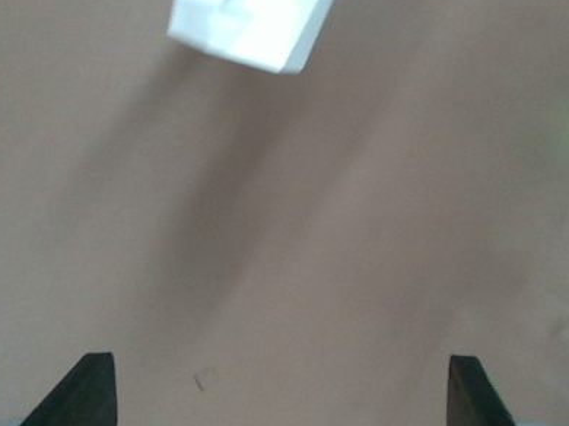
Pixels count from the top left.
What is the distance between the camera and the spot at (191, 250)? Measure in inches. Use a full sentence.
Measured from the camera, the spot at (191, 250) is 25.1 in away.
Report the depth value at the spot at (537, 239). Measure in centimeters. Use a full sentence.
Measured from the camera, the spot at (537, 239) is 71.7 cm away.
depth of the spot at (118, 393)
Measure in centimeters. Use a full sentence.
From where the picture was taken, the spot at (118, 393) is about 62.2 cm away.
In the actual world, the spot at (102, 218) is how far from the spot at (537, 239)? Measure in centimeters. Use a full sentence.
Going straight from the spot at (102, 218) to the spot at (537, 239) covers 53.2 cm.
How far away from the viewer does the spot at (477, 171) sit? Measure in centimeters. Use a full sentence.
Measured from the camera, the spot at (477, 171) is 70.1 cm away.
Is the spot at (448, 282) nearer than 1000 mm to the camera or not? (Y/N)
Y.
